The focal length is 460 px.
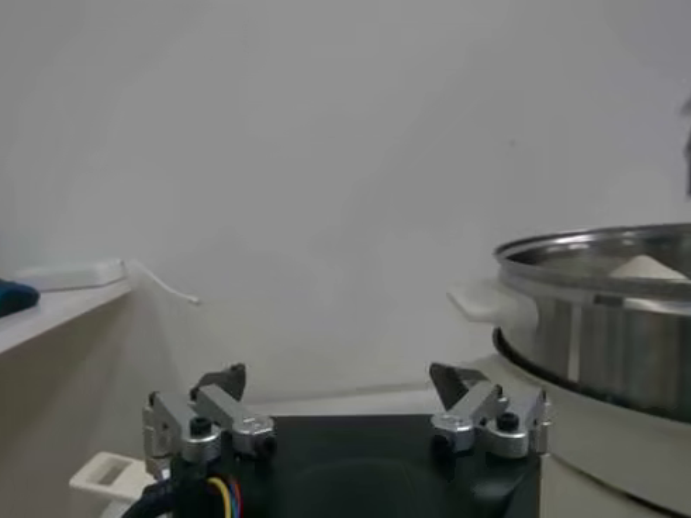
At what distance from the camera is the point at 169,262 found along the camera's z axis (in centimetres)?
64.8

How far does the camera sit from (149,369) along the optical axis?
2.208ft

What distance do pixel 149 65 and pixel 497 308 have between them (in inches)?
21.85

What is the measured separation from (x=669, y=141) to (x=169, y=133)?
2.169ft

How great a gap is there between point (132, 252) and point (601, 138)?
656mm

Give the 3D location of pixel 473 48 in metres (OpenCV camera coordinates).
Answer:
(0.163, -0.270, 0.606)

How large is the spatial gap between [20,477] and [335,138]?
723 millimetres

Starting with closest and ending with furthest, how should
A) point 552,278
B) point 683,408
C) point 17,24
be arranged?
1. point 683,408
2. point 552,278
3. point 17,24

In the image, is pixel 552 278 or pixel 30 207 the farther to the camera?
pixel 30 207

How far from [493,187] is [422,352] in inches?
9.73

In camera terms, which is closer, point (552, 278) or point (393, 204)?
point (552, 278)

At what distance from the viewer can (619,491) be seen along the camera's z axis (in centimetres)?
28.8

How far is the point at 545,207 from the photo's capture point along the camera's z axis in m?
0.636

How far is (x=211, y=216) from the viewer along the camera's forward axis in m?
0.638

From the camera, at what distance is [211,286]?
25.74 inches

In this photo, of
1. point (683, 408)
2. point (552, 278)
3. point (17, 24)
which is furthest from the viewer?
point (17, 24)

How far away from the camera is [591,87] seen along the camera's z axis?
61.4cm

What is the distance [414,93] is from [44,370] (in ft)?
2.219

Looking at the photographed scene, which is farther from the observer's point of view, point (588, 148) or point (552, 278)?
point (588, 148)

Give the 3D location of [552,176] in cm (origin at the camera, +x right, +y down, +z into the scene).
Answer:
(27.3, -10.9, 63.0)

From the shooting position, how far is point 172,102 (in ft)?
2.020

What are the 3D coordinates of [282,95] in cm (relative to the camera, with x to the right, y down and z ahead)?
(-8.6, -21.9, 61.5)

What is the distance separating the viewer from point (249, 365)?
26.45 inches
